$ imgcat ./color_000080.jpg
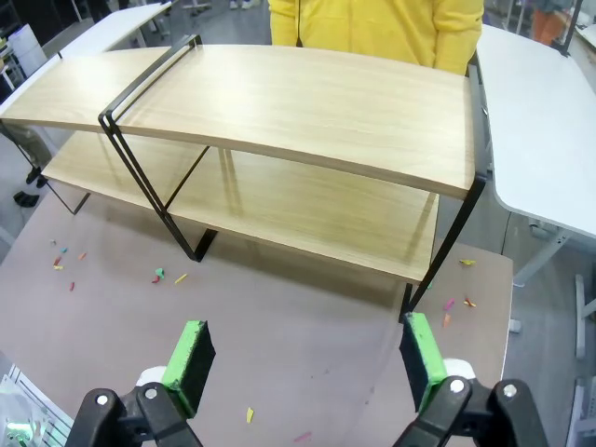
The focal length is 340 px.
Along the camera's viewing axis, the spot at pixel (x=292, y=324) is 0.56 meters out.
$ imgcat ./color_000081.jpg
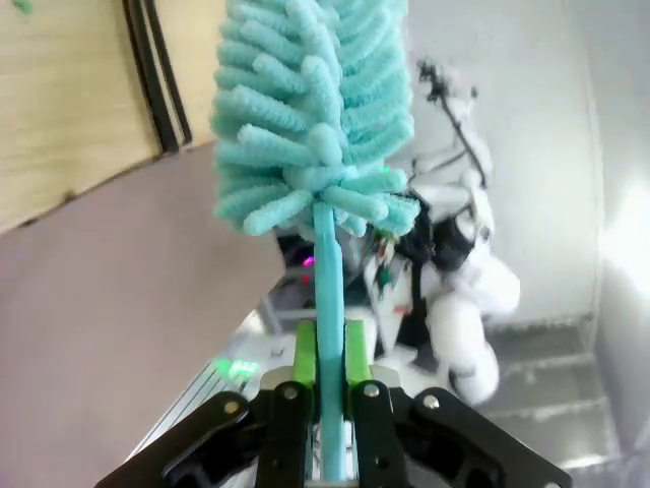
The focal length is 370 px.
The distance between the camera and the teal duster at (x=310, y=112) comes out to 0.12 meters.
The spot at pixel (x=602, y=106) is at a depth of 2.23 meters.
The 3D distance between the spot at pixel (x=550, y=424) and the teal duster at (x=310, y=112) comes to 3.44 meters.
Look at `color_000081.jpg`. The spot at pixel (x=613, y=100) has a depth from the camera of 2.01 meters.
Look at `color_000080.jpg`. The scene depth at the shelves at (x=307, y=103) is 0.35 meters.
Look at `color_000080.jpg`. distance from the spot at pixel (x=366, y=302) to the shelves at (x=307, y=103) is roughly 0.37 meters
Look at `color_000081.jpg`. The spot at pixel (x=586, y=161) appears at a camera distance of 2.62 meters.
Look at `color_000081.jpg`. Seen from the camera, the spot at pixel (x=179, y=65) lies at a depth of 0.28 meters.
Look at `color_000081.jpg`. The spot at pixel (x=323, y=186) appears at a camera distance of 0.12 meters.
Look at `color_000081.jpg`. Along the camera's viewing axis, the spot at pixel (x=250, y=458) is 0.10 meters out.
